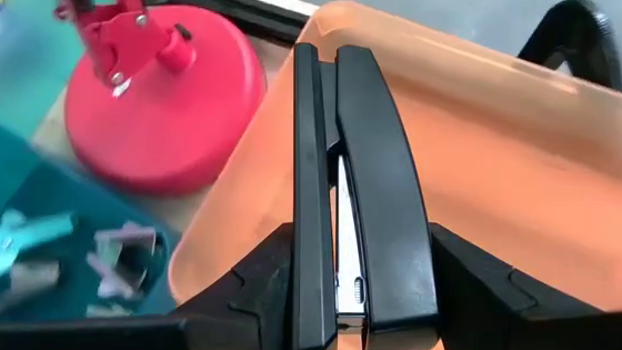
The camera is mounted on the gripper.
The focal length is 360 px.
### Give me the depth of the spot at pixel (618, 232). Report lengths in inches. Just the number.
8.1

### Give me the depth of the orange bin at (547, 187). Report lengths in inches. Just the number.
8.7

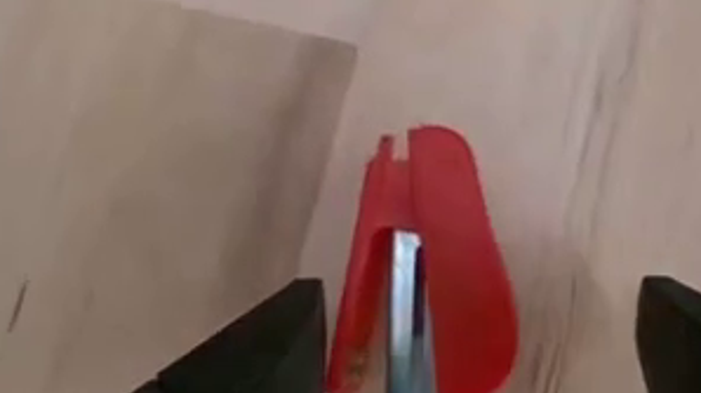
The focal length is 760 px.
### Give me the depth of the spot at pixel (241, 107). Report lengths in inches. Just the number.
5.2

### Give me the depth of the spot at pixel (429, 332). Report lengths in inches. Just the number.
3.9

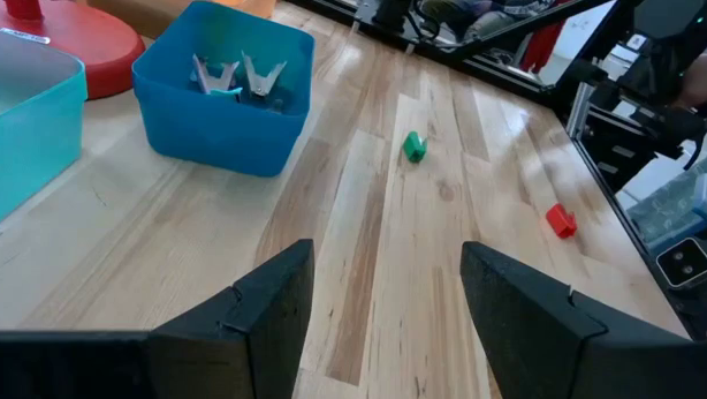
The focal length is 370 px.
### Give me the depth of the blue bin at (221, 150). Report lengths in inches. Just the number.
11.6

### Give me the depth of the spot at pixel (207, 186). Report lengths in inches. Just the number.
11.5

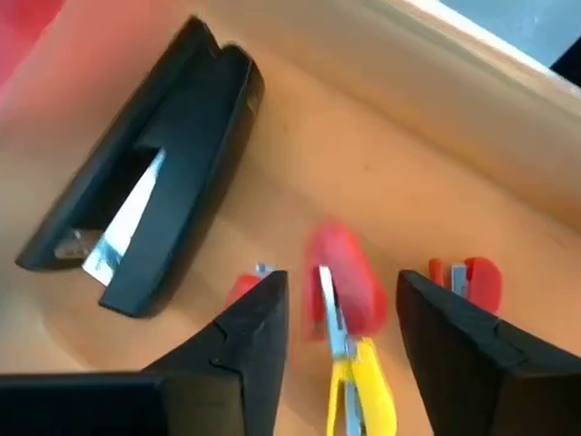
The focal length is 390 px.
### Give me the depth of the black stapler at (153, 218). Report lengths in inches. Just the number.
6.0

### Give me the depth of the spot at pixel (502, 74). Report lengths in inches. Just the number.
4.9

